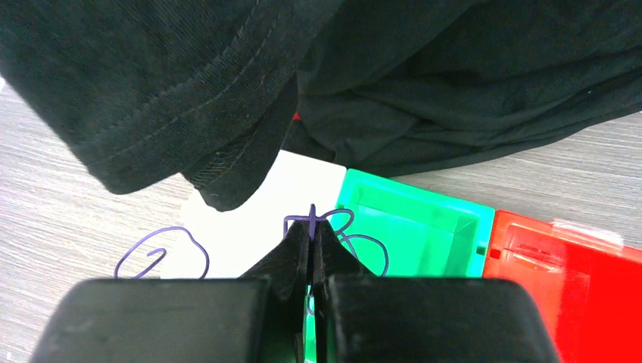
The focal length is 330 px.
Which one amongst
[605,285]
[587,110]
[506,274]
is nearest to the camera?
[587,110]

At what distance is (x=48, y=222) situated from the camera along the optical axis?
0.400 meters

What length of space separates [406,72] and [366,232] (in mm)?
160

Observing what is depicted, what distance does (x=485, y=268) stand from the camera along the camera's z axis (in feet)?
0.788

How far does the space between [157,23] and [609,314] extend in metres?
0.346

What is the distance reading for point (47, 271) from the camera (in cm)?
38.1

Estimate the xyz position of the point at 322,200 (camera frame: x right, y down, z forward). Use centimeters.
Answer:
(0.6, 1.6, 35.3)

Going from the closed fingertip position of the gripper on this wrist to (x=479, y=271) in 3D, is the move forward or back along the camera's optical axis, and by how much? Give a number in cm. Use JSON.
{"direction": "forward", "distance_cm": 9.0}

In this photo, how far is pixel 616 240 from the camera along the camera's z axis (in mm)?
232

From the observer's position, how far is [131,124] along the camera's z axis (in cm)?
7.3

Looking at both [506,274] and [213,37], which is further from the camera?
[506,274]

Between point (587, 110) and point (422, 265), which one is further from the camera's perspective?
point (422, 265)

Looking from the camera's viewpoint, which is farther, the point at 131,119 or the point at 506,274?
the point at 506,274

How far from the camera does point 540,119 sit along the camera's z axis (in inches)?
10.25

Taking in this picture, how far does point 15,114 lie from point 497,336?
24.86 inches

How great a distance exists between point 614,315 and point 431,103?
220 mm

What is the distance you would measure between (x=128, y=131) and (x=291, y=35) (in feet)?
0.147

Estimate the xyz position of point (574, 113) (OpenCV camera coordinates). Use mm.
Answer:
(193, -54, 243)

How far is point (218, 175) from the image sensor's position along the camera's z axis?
97mm

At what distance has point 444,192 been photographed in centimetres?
33.9

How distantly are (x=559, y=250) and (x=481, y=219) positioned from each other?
73 millimetres

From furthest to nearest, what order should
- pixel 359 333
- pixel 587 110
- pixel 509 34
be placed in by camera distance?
1. pixel 587 110
2. pixel 509 34
3. pixel 359 333

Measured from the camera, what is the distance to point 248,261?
0.347 m

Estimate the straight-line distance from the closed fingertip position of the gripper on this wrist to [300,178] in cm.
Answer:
14.5

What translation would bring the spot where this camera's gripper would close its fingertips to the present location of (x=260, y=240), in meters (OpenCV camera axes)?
(-0.058, 0.041, 0.203)

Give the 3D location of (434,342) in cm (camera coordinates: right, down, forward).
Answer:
(1.1, 1.4, 3.0)

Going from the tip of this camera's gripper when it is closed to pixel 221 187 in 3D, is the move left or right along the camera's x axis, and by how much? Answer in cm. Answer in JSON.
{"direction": "left", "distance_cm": 2.7}
